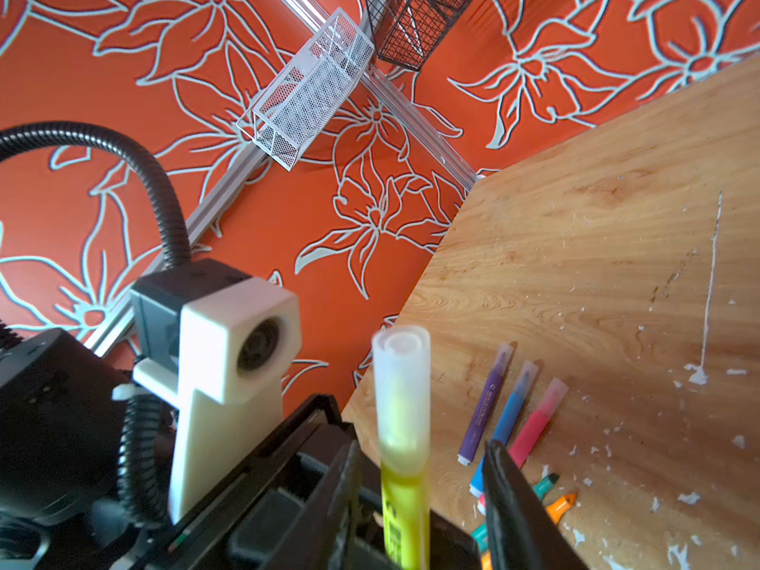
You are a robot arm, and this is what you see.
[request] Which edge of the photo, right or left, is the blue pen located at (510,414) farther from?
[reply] Left.
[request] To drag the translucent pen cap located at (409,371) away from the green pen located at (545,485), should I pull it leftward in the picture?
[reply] Yes.
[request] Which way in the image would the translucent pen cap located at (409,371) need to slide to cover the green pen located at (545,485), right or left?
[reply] Right.
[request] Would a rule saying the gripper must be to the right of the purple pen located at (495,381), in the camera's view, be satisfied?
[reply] No.
